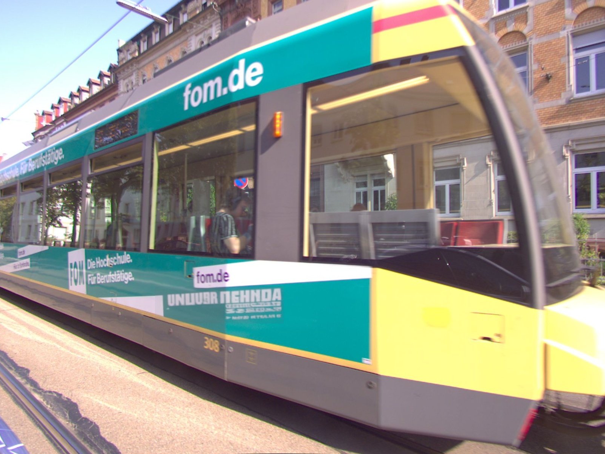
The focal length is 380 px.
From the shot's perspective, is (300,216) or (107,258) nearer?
(300,216)

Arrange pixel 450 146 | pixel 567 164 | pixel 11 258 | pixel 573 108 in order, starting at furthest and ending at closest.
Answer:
1. pixel 11 258
2. pixel 450 146
3. pixel 567 164
4. pixel 573 108

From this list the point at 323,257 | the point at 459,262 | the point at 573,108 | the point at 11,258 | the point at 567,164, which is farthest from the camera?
the point at 11,258

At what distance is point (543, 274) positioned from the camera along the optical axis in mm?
1860

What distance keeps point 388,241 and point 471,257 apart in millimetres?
484

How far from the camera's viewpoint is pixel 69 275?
17.5 ft

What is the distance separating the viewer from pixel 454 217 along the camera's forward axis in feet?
7.35

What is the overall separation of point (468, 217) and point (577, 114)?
1.96 metres

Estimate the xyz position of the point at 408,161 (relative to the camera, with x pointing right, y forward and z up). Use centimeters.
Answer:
(62, 225, 37)

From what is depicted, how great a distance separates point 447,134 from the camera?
424cm

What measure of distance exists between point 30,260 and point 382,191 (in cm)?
692

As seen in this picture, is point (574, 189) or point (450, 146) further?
point (450, 146)

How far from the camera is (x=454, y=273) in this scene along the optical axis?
2299mm

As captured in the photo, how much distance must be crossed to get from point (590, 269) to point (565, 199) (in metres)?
2.32

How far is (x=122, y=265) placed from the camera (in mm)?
4203

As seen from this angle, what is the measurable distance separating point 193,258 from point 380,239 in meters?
1.84

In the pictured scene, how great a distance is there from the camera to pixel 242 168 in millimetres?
6351

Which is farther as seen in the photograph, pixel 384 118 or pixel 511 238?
pixel 384 118

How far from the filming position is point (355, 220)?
2.40 m

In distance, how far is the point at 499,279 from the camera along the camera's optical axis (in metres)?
2.01

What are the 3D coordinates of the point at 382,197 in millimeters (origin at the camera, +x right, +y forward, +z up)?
(484, 2315, 175)

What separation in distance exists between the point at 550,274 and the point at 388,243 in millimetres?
818

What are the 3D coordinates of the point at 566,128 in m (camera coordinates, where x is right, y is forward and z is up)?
(2.50, 3.71, 0.91)
